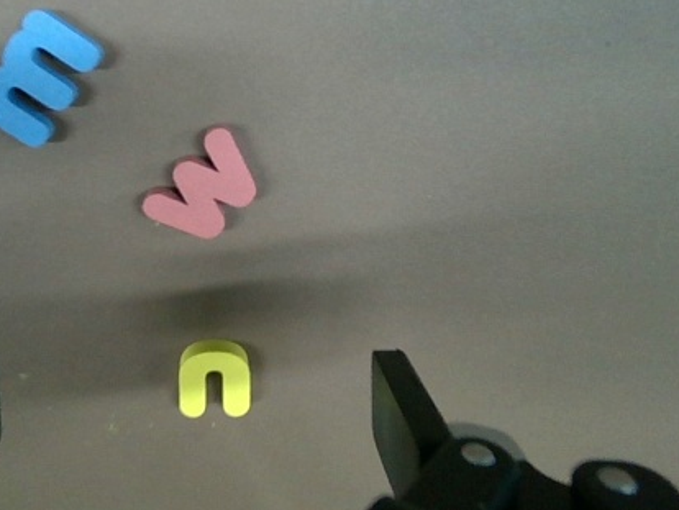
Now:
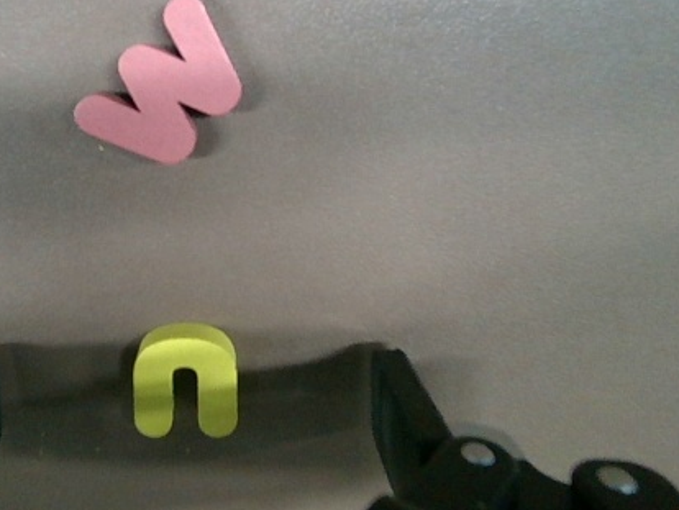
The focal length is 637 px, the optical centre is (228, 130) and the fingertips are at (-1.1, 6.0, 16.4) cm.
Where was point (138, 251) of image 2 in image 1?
[184, 291]
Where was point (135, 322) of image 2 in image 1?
[179, 339]
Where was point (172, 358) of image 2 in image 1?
[204, 364]
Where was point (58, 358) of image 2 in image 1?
[124, 363]
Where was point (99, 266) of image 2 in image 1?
[155, 302]
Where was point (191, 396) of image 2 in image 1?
[218, 389]
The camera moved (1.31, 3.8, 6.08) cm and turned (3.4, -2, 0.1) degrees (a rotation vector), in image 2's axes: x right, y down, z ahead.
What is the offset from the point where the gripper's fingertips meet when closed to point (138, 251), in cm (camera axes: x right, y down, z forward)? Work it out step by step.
In image 1: (184, 291)
Lens distortion: small
Corrected for the turn = (184, 291) rotated by (-3.4, 2, -0.1) degrees = (206, 332)
Shift in y = 332 - 251 = 81 px
Pixels from centre = 332 - 130 = 202 px
Depth = (focal length · move down - pixels from centre · move ahead) / shift = (637 · 3.8 - 202 · 6.08) / 81 = (2420.6 - 1228.16) / 81 = 1192.44 / 81 = 14.7 cm
Right of the camera = (x - centre x) · depth / focal length = (138 - 228) · 14.7 / 637 = -2.1 cm
Down from the camera = (y - centre y) · depth / focal length = (251 - 130) · 14.7 / 637 = 2.8 cm
Offset = (right, down, depth) - fingertips = (-2.1, 2.8, 14.7) - (-1.1, 6.0, 16.4) = (-1.0, -3.2, -1.7) cm
Between the fingers? no
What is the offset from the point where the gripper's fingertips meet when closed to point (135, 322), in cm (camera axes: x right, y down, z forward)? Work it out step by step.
In image 1: (179, 339)
Lens distortion: small
Corrected for the turn = (179, 339) rotated by (-3.4, 2, -0.1) degrees = (201, 381)
Shift in x = 201 - 135 = 66 px
Pixels from centre = 201 - 228 = -27 px
Depth = (focal length · move right - pixels from centre · move ahead) / shift = (637 · 1.31 - (-27) · 6.08) / 66 = (834.47 - (-164.16)) / 66 = 998.63 / 66 = 15.1 cm
Right of the camera = (x - centre x) · depth / focal length = (135 - 228) · 15.1 / 637 = -2.2 cm
Down from the camera = (y - centre y) · depth / focal length = (322 - 130) · 15.1 / 637 = 4.6 cm
Offset = (right, down, depth) - fingertips = (-2.2, 4.6, 15.1) - (-1.1, 6.0, 16.4) = (-1.1, -1.4, -1.3) cm
Between the fingers? maybe
